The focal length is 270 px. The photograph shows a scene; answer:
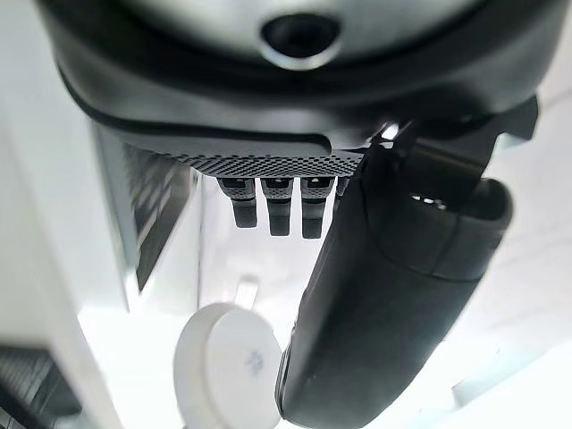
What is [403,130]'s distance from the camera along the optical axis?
2.14 inches

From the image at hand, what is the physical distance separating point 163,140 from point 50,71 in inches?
5.50

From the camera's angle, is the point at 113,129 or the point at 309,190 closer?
the point at 113,129

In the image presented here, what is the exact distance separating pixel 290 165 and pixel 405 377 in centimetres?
7.5

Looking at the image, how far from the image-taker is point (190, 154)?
71 mm

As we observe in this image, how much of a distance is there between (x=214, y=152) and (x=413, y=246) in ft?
0.173

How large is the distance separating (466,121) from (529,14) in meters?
0.018

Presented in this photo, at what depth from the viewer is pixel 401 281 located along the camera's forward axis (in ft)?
0.172

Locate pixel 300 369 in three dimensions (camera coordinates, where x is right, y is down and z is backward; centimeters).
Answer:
(0.1, 3.7, -6.9)

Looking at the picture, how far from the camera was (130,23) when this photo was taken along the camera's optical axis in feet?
0.142

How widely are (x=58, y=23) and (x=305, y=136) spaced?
0.153ft

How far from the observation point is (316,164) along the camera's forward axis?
9.8cm

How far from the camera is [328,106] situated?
0.172ft

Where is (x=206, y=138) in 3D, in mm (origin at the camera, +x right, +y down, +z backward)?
(-21, -20, -62)

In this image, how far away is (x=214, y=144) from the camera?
0.214 ft

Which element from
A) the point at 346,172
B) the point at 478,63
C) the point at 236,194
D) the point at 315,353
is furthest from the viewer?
the point at 236,194

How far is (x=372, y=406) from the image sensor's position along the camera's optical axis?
0.069 m

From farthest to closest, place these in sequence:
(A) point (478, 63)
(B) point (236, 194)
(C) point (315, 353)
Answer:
(B) point (236, 194) > (C) point (315, 353) > (A) point (478, 63)

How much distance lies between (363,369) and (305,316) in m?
0.018

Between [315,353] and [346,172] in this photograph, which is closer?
[315,353]

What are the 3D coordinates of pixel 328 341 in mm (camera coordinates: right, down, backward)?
(7, 26, -61)

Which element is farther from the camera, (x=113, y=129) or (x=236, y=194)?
(x=236, y=194)

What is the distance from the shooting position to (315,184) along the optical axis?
0.152 metres
